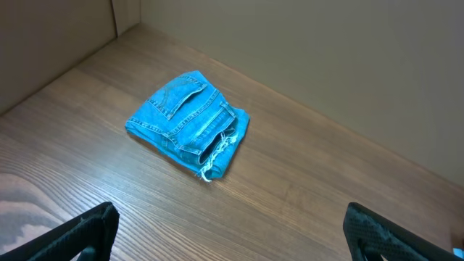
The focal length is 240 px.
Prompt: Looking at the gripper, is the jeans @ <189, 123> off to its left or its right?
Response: left

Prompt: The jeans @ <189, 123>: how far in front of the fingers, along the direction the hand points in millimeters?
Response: ~408 millimeters

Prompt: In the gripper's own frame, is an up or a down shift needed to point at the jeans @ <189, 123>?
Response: down

